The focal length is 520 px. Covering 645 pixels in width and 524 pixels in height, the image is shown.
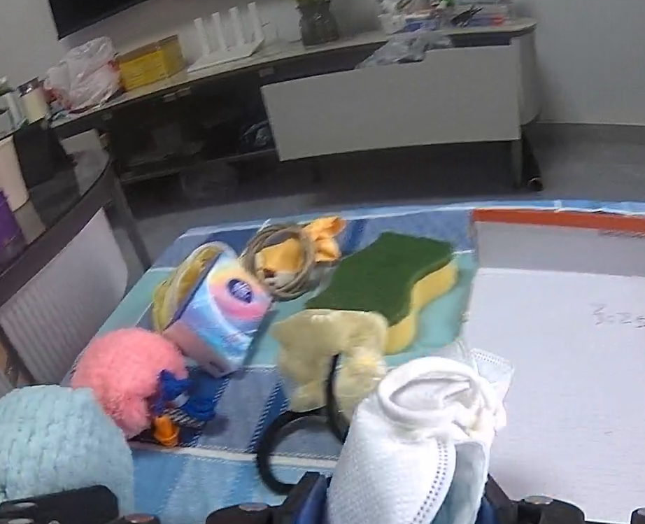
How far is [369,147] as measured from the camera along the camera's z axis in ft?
4.176

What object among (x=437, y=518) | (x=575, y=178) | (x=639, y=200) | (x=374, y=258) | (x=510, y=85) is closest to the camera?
(x=437, y=518)

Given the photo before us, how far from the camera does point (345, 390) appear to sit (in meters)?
0.249

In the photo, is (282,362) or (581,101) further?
(581,101)

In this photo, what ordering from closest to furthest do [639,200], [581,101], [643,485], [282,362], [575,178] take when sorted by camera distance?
[643,485], [282,362], [639,200], [575,178], [581,101]

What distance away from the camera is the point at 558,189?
1.307m

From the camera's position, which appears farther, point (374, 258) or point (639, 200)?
point (639, 200)

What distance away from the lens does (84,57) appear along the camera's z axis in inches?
59.49

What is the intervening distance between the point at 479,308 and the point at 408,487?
0.854ft

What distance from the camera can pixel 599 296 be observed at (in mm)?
320

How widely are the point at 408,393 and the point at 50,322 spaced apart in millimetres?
647

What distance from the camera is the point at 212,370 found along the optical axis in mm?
343

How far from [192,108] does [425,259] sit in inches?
52.69

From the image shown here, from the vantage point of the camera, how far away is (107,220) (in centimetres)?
85.4

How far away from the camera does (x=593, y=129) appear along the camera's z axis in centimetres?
151.2

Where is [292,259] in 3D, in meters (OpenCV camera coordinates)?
(-0.024, -0.003, 0.425)

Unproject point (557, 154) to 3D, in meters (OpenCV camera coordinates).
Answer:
(0.717, -0.362, 1.496)

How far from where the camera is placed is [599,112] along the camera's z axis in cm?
149.2

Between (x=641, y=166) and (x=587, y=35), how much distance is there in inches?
17.44

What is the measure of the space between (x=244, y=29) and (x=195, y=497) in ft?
5.248

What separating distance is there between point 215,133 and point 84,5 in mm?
800

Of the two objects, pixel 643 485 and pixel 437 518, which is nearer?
pixel 437 518

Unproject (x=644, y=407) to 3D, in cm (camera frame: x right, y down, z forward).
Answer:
(17.4, 7.4, 23.5)
